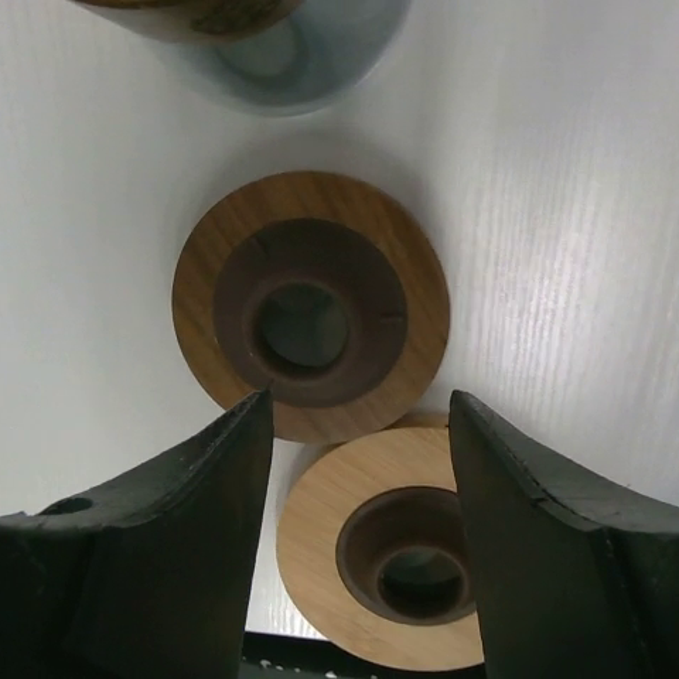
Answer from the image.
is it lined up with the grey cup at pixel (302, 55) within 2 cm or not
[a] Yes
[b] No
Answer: b
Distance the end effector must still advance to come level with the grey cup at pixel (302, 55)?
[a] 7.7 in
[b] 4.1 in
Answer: b
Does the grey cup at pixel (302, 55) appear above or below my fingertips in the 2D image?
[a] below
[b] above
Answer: b
